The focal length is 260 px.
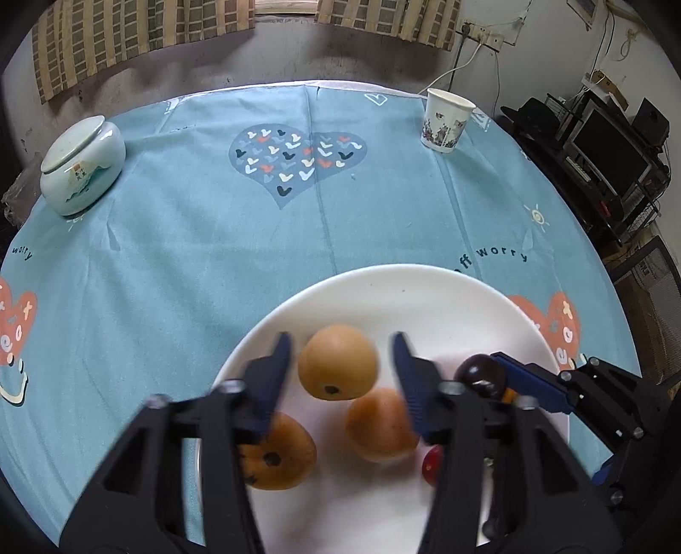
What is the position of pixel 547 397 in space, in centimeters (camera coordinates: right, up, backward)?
(10.5, -6.4, -9.0)

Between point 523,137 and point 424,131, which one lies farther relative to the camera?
point 523,137

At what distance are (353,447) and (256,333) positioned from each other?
0.083 metres

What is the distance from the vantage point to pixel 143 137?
0.268 meters

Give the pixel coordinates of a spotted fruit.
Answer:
(277, 454)

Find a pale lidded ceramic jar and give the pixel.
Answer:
(81, 171)

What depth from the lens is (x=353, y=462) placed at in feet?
0.417

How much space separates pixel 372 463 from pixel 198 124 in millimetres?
428

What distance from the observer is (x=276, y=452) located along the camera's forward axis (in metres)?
0.101

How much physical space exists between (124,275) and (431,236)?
0.932ft

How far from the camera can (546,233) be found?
10.48 inches

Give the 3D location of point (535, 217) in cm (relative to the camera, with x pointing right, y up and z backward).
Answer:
(26.7, 7.2, -27.9)

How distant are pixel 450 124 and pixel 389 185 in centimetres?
14.5

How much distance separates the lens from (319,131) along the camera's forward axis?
0.306 meters

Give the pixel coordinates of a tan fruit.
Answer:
[381, 424]

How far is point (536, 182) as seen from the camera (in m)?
0.322

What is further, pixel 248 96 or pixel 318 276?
pixel 248 96

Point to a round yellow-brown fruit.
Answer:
(337,362)

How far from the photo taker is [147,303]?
0.163 metres

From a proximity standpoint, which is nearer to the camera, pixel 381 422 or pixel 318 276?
pixel 381 422

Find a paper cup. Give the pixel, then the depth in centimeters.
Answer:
(445, 124), 29.5 centimeters

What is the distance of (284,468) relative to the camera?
98 mm

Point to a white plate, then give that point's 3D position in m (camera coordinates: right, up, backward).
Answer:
(383, 290), at (0.028, -0.013, -0.169)
